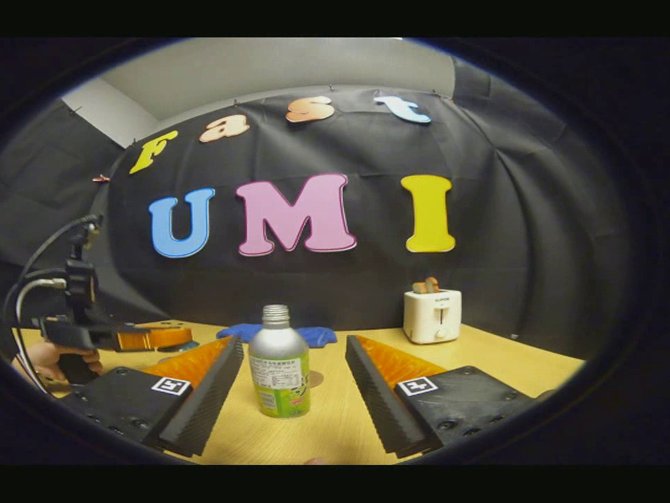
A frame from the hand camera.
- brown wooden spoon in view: no
- the spot at pixel [241, 139] z-depth: 66 cm
- the spot at pixel [419, 165] distance from the bottle seen at [279, 363]: 78 cm
